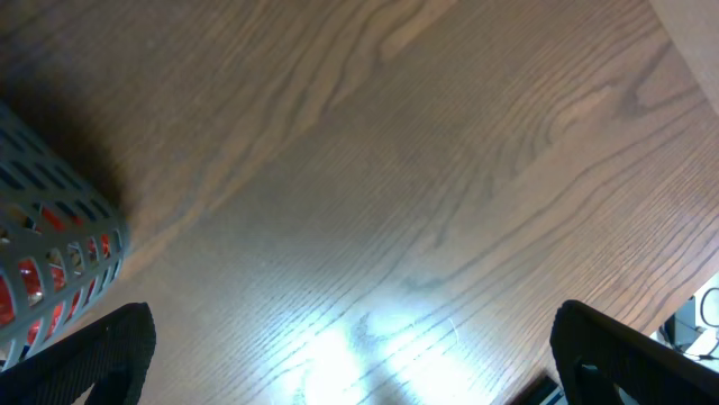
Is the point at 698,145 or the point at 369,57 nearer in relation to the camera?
the point at 369,57

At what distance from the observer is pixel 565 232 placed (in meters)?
0.408

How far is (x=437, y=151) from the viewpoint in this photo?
375 mm

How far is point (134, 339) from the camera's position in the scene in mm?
85

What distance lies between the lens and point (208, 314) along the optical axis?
0.354m

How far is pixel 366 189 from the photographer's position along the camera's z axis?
0.367 metres

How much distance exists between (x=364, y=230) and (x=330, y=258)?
0.044m

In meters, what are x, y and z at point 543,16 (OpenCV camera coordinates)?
(0.196, -0.194, 0.380)

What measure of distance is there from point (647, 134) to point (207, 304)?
1.684 ft

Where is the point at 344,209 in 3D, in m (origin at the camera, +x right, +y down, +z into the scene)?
(-0.012, 0.009, 0.365)

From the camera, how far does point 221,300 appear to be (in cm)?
35.5

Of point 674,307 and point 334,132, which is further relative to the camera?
point 674,307

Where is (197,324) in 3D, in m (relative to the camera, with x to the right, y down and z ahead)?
(-0.155, 0.120, 0.353)

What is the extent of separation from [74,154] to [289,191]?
19.2 cm

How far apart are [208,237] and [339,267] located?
5.14 inches

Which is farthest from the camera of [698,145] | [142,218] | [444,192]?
[698,145]

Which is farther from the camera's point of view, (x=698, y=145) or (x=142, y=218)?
(x=698, y=145)

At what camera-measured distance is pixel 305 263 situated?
1.195 ft

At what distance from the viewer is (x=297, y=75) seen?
13.63 inches

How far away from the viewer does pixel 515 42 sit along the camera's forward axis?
14.85 inches

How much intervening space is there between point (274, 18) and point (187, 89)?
104mm

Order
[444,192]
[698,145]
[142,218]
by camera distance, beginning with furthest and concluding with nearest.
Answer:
1. [698,145]
2. [444,192]
3. [142,218]

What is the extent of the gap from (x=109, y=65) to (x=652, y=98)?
1.843 ft
